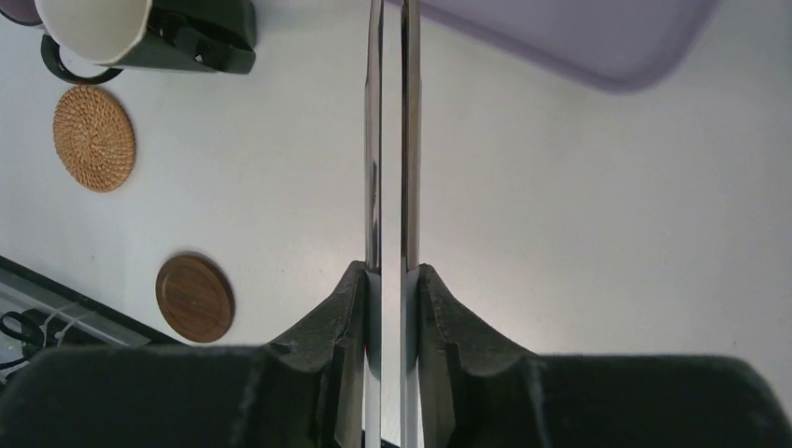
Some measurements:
Is the strip of image to the left of the lilac tray located at (615, 42) wider than the strip to its right?

yes

Suppose the wooden coaster located at (193, 288) gets nudged to the right in the picture; would it end up more centred?

yes

Does the left half of the photo contain less or more of the lilac tray located at (615, 42) than the right half?

less

